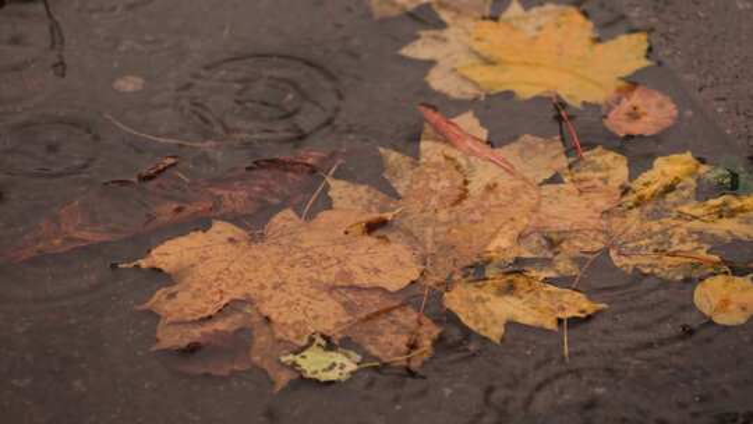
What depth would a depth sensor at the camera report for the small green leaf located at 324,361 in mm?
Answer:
That's 643 mm.
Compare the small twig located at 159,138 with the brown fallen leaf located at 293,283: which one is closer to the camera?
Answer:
The closer one is the brown fallen leaf.
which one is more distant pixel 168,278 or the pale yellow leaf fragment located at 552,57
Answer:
The more distant is the pale yellow leaf fragment located at 552,57.
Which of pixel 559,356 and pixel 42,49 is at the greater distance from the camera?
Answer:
Pixel 42,49 is deeper.
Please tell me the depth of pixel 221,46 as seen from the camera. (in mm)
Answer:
It's 822 mm away.
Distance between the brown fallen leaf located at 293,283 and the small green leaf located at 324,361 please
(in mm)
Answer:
Approximately 38 mm.
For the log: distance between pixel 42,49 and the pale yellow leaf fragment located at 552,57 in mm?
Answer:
About 280 mm apart.
